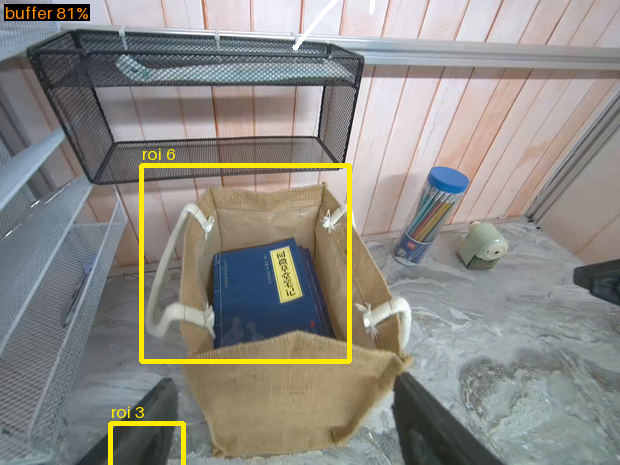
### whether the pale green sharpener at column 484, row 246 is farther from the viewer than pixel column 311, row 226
Yes.

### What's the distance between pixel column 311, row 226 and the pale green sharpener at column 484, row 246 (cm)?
40.7 centimetres.

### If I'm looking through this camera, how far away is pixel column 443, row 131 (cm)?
59.7 centimetres.

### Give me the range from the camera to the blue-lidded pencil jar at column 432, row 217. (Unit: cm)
53.4 centimetres.

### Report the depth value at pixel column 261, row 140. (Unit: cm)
45.4 centimetres.

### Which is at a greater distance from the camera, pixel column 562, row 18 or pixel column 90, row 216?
Pixel column 562, row 18.

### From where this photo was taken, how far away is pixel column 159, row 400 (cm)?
7.3 centimetres.

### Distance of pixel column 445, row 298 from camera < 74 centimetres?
Yes.

